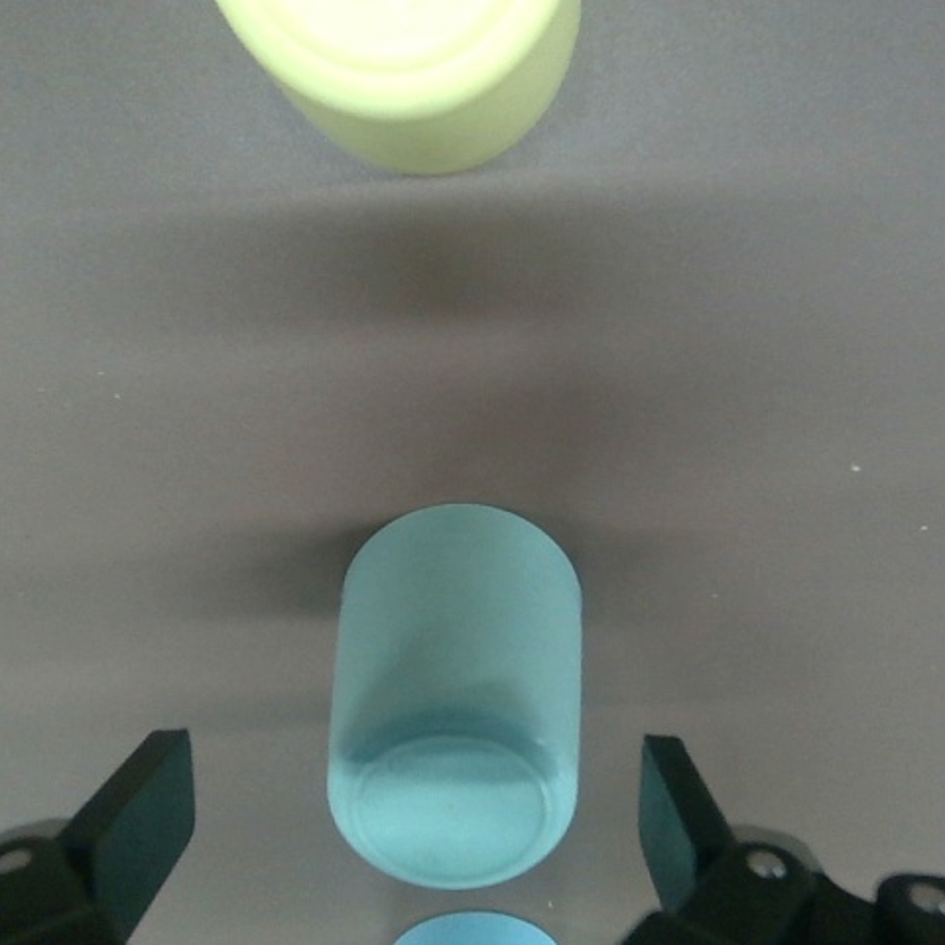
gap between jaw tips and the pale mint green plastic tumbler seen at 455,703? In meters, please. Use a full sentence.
The Euclidean distance from the gripper fingertips to the pale mint green plastic tumbler seen at 455,703 is 0.013 m.

